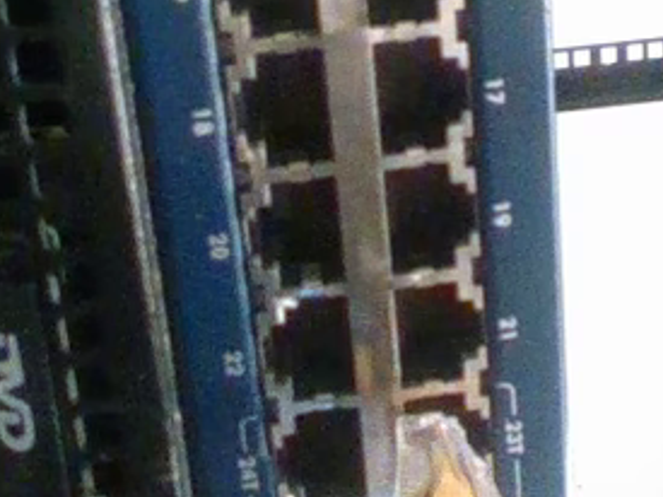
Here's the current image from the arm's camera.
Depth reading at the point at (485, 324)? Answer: 16.5 centimetres
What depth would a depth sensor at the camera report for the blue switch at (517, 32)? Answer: 15.3 centimetres
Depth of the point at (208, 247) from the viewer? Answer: 15.7 centimetres
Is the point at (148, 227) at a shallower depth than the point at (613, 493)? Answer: Yes
